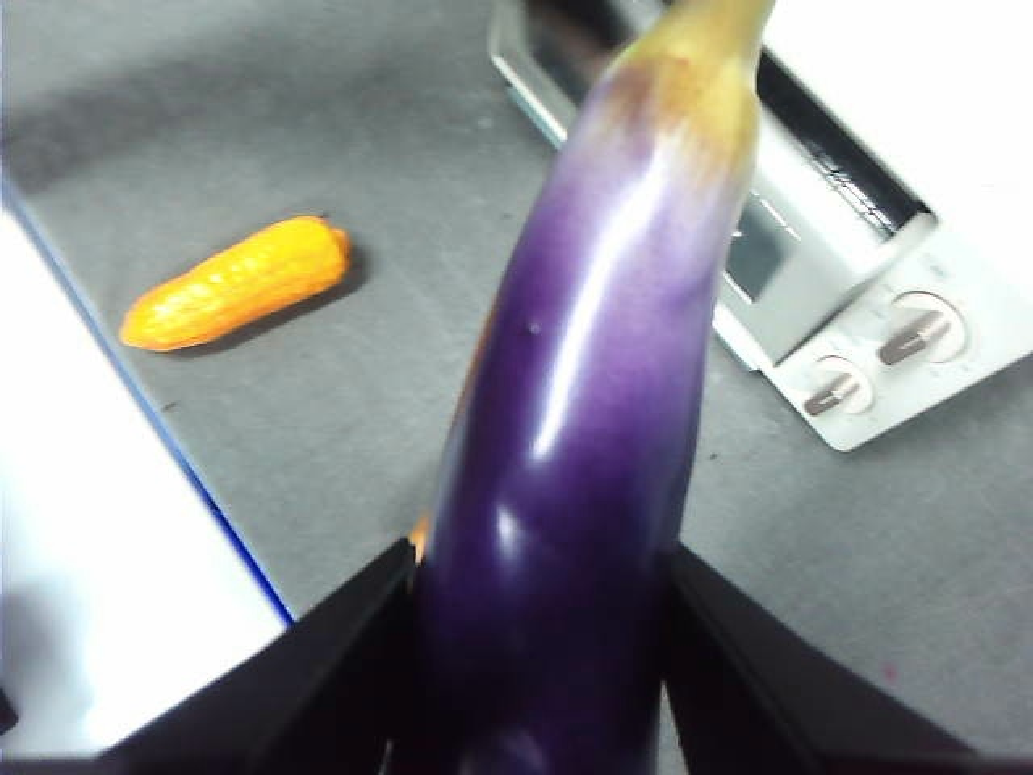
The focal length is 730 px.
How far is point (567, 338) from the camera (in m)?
0.095
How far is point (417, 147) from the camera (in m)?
0.520
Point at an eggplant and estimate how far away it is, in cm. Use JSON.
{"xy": [589, 420], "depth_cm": 9.2}
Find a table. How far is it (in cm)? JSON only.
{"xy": [373, 389], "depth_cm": 45.0}
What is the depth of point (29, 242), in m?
0.456
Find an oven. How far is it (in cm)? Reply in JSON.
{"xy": [840, 242], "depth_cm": 34.8}
